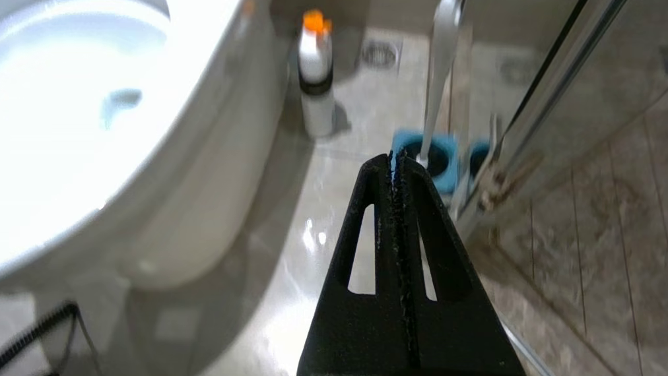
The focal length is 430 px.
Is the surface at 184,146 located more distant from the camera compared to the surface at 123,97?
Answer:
Nope
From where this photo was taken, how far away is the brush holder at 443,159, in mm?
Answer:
About 625mm.
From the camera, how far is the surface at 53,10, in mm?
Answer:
The camera is 557mm from the surface at 53,10.
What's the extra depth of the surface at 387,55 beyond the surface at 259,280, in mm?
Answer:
220mm more distance.
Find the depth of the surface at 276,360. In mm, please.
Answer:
679mm, roughly.
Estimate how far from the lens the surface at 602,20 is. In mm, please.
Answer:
The camera is 262mm from the surface at 602,20.
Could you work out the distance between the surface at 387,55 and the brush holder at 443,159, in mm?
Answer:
Around 422mm, point to point.
